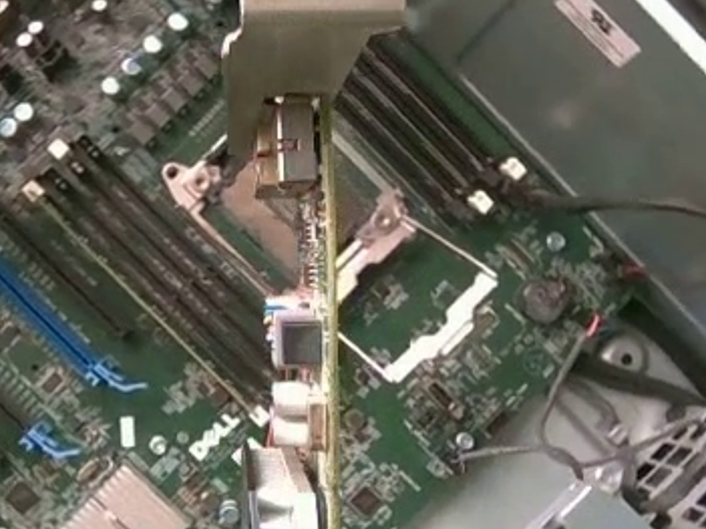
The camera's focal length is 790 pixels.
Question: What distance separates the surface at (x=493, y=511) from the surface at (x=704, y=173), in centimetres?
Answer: They're about 18.5 cm apart.

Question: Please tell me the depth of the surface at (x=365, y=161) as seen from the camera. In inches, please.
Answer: About 14.6 in.

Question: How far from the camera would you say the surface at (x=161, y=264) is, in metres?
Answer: Depth: 0.351 m.

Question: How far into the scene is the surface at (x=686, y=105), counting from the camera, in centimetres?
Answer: The camera is 27.3 cm from the surface at (x=686, y=105).

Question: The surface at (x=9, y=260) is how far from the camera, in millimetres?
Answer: The camera is 341 mm from the surface at (x=9, y=260).

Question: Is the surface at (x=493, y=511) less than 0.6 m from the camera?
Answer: yes

